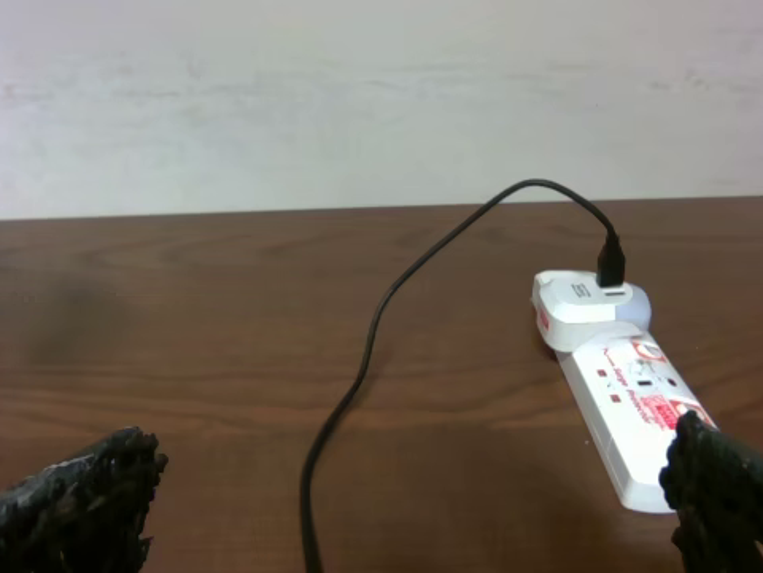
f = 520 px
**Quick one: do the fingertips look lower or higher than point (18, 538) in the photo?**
In the photo, the fingertips appear higher than point (18, 538).

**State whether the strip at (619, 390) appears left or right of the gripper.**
I'm going with right.

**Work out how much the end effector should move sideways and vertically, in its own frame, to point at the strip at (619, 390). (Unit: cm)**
It's 13.1 cm right and 11.5 cm down in the gripper's frame.

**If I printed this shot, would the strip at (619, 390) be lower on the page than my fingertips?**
No.

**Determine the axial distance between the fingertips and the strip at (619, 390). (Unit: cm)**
I'd say 18.3 cm.

